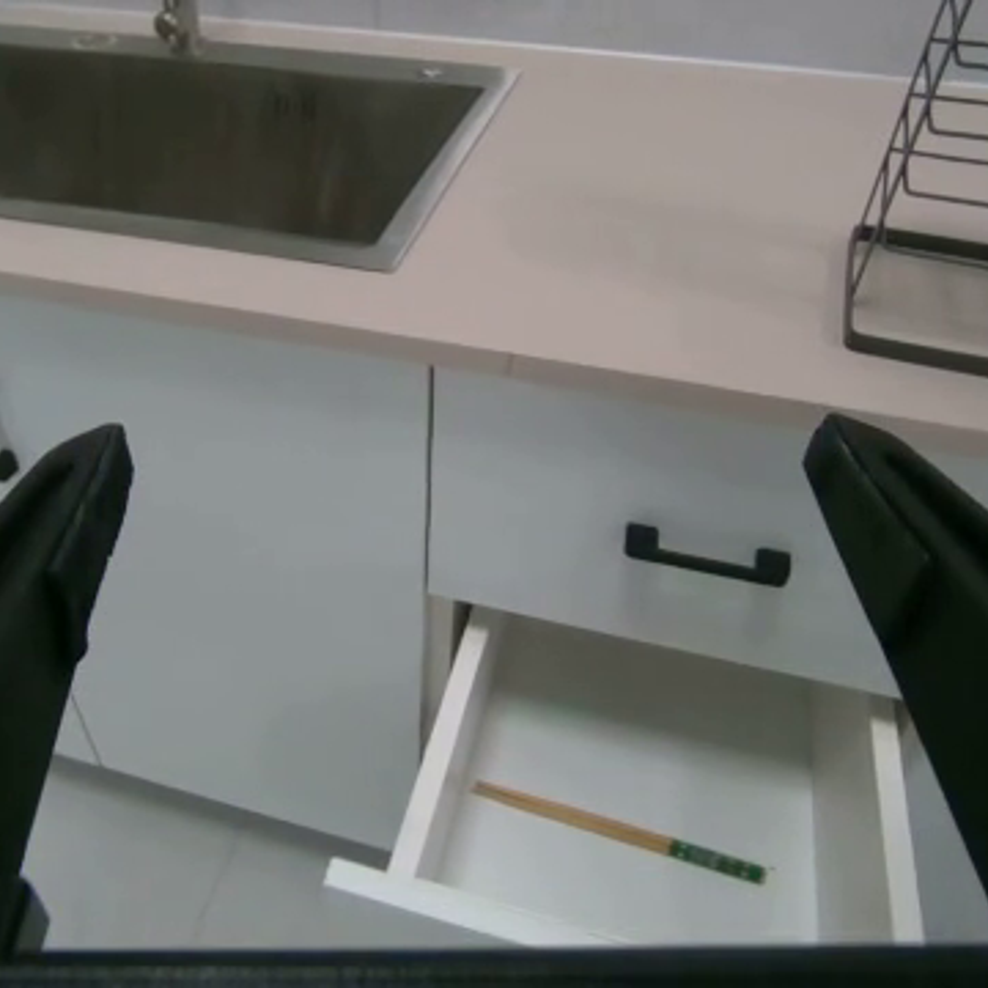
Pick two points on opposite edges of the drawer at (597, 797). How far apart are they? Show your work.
Physical span ≈ 32.5 cm
Endpoints: (423, 759), (911, 867)
Span in the image = √((911 − 423)² + (867 − 759)²) = 500 px
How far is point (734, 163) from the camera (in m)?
0.732
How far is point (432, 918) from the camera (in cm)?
52.4
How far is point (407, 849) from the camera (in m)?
0.595
